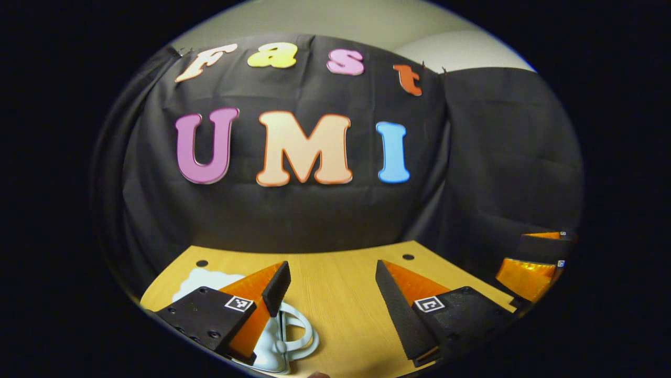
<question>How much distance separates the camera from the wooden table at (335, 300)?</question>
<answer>Measured from the camera, the wooden table at (335, 300) is 0.356 metres away.</answer>
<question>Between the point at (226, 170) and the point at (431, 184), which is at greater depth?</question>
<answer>For the point at (226, 170) versus the point at (431, 184), the deeper object is the point at (431, 184).</answer>
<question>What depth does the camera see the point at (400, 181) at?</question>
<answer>In this image, the depth of the point at (400, 181) is roughly 0.680 metres.</answer>
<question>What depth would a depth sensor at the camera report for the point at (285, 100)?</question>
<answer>By my estimate, the point at (285, 100) is 0.497 metres from the camera.</answer>
